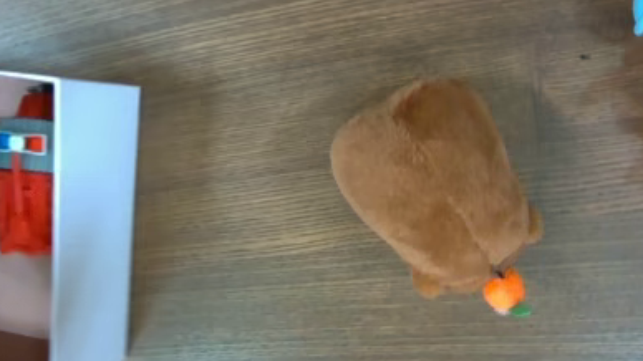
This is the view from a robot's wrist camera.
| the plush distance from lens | 237 millimetres |
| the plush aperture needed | 67 millimetres |
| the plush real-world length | 121 millimetres |
